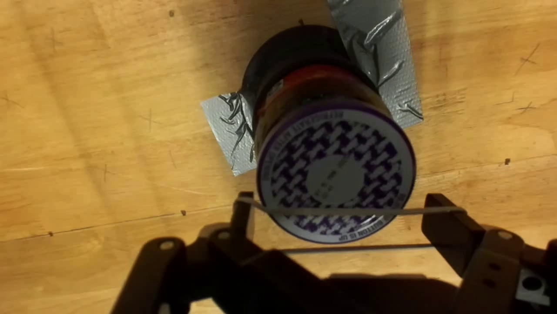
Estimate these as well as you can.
What's the as-the-crow-flies distance from the elastic seen at (339, 211) to the spot at pixel (533, 154)? Tell me briefly.
Answer:
Straight line: 235 millimeters.
What's the as-the-crow-flies distance from the spot at pixel (79, 58) to the spot at pixel (308, 201)? Tell me briefly.
Answer:
Straight line: 211 millimeters.
What's the as-the-crow-flies distance from the spot at pixel (333, 114) to the spot at pixel (369, 295)? Tell me briefly.
Answer:
Straight line: 69 millimeters.
What's the as-the-crow-flies distance from the spot at pixel (416, 30) to the spot at pixel (280, 40)? Tell me briefly.
Answer:
Straight line: 100 millimeters.
In this picture, how far from the camera is the elastic seen at (339, 211)? Tell me briefly.
Answer:
Depth: 144 millimeters.
